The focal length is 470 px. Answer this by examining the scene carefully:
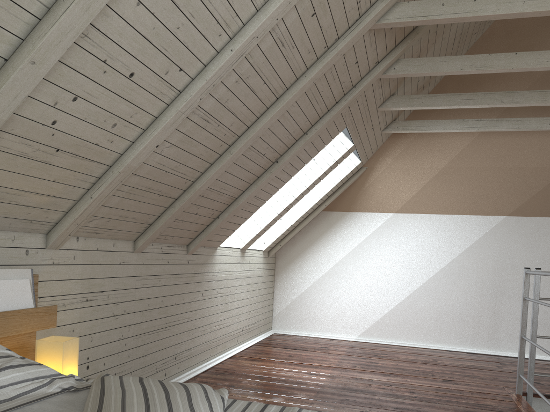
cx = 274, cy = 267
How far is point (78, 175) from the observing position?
162cm

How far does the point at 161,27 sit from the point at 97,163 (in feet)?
1.75

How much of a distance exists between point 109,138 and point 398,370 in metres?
2.75

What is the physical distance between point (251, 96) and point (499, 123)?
8.16 feet

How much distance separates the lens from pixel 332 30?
6.52 ft

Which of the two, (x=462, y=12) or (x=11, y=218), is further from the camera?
(x=462, y=12)

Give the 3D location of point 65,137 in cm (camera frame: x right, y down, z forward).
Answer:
(-63, -39, 143)

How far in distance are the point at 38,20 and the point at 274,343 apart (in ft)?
11.7

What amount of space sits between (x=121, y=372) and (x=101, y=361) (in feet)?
0.59

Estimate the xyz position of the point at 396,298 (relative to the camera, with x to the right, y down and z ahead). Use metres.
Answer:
(1.19, 0.30, 4.65)

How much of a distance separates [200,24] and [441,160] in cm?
328

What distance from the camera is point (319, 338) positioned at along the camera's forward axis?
479 cm

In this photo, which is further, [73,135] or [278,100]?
[278,100]

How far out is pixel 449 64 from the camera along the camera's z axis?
2.59m

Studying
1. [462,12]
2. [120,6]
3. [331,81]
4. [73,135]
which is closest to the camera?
[120,6]

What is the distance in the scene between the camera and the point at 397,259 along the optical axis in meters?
4.64

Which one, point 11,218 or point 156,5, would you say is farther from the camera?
point 11,218

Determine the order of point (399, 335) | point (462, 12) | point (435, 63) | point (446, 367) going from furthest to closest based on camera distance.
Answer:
point (399, 335) → point (446, 367) → point (435, 63) → point (462, 12)

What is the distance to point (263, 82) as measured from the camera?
195cm

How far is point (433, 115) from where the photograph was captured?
3991mm

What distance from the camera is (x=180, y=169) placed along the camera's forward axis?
2077 mm

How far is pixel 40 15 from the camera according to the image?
1.06m

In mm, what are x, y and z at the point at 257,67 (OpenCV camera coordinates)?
(-68, -775, 1834)
